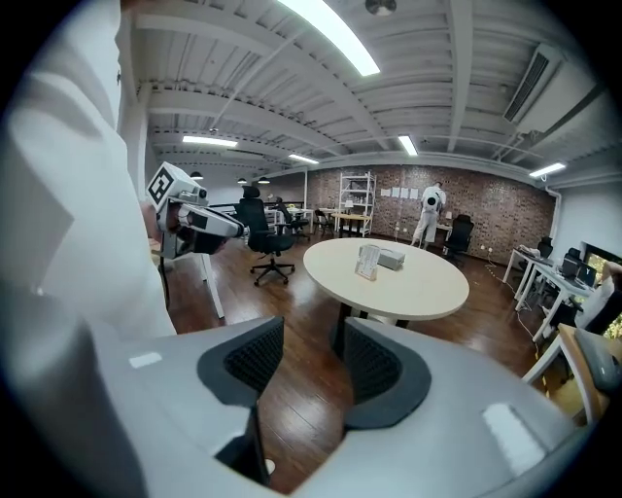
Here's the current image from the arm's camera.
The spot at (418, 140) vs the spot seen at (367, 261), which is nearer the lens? The spot seen at (367, 261).
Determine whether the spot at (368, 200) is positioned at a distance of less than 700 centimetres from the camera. Yes.
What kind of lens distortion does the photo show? Fisheye, with dark rounded corners
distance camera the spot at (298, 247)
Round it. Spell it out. Three hundred thirty-two centimetres.
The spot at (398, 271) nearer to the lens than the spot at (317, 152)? Yes.
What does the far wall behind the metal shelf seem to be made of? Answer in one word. Brick
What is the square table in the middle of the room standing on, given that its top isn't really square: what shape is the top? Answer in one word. Round
